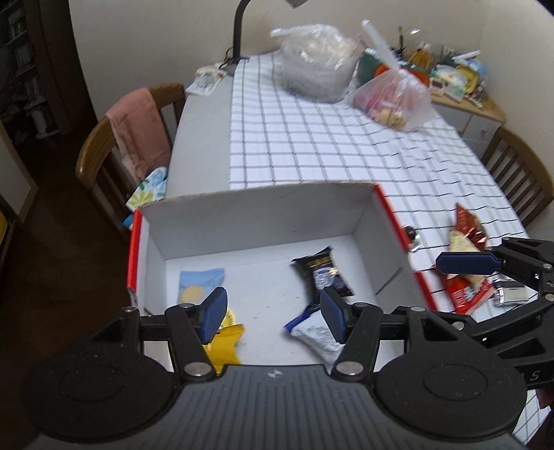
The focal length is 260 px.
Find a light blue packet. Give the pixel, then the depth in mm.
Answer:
[201,279], 315 mm

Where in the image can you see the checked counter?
[329, 145]

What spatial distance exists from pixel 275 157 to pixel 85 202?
1.464 metres

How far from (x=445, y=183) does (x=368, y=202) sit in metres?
0.309

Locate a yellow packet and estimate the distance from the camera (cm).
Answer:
[225,341], 24.4 cm

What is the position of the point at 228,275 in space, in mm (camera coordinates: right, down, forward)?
(-58, 57, 324)

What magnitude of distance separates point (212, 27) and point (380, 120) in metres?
0.670

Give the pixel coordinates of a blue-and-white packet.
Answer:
[313,329]

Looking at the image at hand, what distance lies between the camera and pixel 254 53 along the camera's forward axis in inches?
31.11

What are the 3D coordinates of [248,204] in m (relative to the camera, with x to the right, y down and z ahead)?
(-0.028, -0.028, 0.283)

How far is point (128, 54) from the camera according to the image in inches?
26.81

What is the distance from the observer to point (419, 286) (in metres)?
0.223

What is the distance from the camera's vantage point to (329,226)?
34.2 centimetres

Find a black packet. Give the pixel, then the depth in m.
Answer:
(324, 273), 0.300 m

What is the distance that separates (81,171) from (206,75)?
0.487 meters

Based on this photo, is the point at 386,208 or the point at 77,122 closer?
the point at 386,208

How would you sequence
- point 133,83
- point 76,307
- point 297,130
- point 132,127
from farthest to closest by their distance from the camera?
point 76,307 > point 133,83 > point 132,127 > point 297,130

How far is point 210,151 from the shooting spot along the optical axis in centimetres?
46.6

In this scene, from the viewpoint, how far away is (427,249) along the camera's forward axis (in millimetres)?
368

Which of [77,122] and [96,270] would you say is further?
[77,122]

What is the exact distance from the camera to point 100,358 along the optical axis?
0.174 ft

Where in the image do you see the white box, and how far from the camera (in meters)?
[256, 211], 0.294 meters

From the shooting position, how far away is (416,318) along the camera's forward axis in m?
0.078
